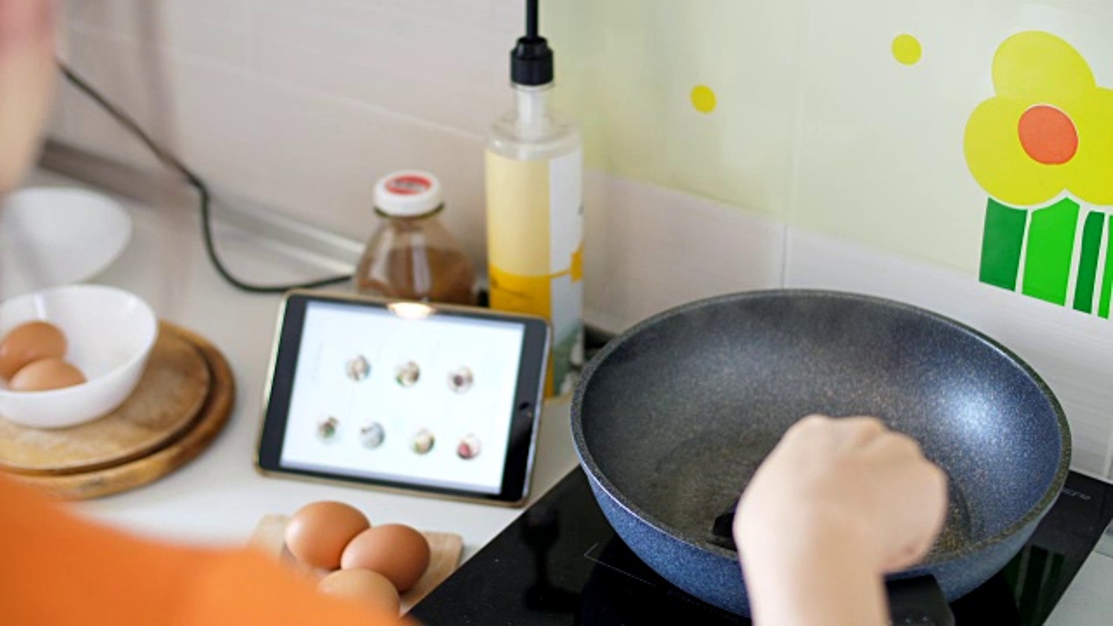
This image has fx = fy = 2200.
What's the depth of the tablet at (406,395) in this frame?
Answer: 1.49 metres.
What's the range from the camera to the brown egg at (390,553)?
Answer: 1.37 metres.
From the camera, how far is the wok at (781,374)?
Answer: 1.47 metres.
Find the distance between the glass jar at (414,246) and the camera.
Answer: 1.57 metres.
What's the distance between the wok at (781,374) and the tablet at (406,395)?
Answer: 0.25 metres.
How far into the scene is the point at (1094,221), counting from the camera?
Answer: 1.36 metres.
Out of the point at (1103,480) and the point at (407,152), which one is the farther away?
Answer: The point at (407,152).
